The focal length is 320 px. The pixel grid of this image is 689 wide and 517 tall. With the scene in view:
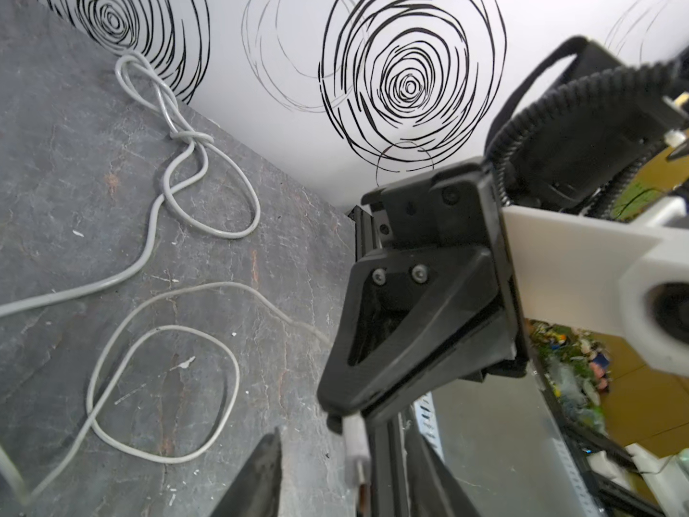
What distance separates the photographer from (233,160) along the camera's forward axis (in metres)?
0.528

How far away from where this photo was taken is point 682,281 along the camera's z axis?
0.091m

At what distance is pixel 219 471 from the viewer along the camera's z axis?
9.64 inches

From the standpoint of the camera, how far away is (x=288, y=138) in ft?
2.074

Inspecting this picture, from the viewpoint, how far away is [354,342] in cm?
12.5

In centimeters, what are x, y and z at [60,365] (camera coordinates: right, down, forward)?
(-20.1, 7.1, 22.6)

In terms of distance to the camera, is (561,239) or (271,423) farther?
(271,423)

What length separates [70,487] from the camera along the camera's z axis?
0.192 m

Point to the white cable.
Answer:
[355,442]

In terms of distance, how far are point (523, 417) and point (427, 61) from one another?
2.026 feet

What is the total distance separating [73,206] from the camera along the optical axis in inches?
12.08

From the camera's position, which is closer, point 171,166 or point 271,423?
point 271,423

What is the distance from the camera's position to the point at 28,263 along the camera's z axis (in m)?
0.253

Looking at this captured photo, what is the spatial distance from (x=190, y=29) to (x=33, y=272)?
1.530 feet

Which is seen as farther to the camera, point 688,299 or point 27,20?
point 27,20

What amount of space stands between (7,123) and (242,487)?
435 millimetres

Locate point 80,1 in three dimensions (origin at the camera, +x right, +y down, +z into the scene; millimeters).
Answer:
(-423, -386, 520)

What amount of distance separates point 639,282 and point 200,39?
2.167ft
